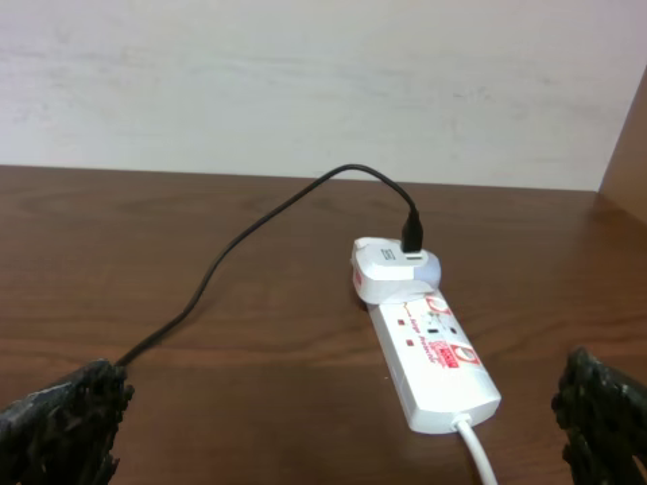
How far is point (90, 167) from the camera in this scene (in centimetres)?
59.2

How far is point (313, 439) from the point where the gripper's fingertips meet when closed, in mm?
204

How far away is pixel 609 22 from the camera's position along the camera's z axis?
57.4 cm

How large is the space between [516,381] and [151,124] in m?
0.514

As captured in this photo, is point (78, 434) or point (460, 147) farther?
point (460, 147)

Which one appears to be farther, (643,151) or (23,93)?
(643,151)

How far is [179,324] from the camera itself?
0.356m

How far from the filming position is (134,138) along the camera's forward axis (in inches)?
22.77

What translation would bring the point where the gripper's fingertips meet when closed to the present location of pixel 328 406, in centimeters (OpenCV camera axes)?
(0.2, 7.8, 20.5)

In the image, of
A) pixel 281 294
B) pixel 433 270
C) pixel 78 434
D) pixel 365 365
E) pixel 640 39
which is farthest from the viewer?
pixel 640 39

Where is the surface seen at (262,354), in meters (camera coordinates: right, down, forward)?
(-0.047, 0.086, 0.335)

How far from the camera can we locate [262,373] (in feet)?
1.048

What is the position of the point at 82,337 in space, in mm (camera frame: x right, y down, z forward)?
(-184, 73, 335)

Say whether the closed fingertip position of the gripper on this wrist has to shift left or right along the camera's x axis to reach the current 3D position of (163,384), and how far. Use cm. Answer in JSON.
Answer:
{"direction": "left", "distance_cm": 11.2}

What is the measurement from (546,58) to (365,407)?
1.779ft

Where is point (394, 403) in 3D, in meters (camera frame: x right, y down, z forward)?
(0.050, 0.113, 0.306)

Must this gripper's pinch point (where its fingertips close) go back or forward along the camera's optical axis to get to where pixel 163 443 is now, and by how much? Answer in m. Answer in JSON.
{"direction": "forward", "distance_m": 0.170}

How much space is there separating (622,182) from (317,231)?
0.493m

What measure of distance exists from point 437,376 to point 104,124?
1.674 ft

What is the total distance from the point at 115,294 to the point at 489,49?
0.539 m

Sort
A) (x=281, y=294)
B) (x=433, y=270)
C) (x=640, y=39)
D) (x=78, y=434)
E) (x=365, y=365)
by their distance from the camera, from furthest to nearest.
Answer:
(x=640, y=39) → (x=281, y=294) → (x=433, y=270) → (x=365, y=365) → (x=78, y=434)

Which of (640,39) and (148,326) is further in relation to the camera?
(640,39)

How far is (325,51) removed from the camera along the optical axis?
551mm

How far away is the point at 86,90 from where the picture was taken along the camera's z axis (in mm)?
540

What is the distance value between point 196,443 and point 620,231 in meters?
0.595

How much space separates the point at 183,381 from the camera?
30.8 cm

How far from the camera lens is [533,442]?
0.946 ft
